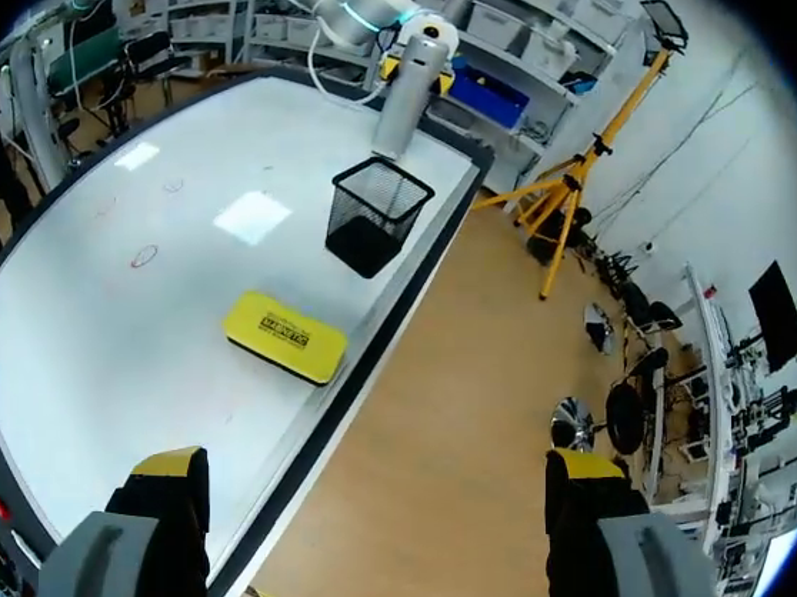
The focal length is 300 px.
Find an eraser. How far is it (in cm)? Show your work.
Pixel: (284, 336)
Edges: (271, 364), (297, 311)
Apparent size = √((297 − 271)² + (364 − 311)²) = 59 px
True size ≈ 5.3 cm
Depth = focal length × true size ÷ apparent size = 300 × 5.3 ÷ 59 = 26.9 cm
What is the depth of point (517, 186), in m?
1.78
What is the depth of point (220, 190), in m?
0.34
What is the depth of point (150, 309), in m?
0.25
